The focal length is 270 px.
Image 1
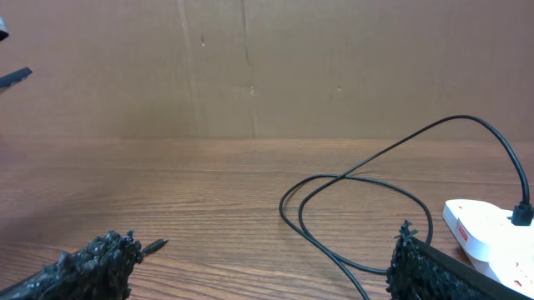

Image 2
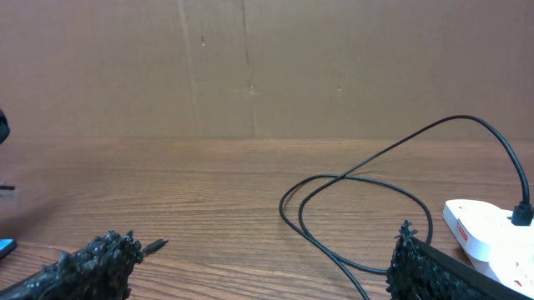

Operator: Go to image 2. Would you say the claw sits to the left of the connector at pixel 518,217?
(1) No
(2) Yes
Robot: 2
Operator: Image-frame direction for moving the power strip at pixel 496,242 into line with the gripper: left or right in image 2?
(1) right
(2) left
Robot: 2
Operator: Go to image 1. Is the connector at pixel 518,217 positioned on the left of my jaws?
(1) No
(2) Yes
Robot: 1
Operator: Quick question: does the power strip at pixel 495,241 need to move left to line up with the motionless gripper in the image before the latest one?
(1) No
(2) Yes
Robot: 2
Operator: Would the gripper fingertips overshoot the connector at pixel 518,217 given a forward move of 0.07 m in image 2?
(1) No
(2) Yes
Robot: 1
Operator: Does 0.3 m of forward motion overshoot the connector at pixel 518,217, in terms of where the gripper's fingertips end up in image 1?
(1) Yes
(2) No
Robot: 1
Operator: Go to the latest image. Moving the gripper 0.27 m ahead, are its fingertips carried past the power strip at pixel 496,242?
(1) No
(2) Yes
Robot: 2
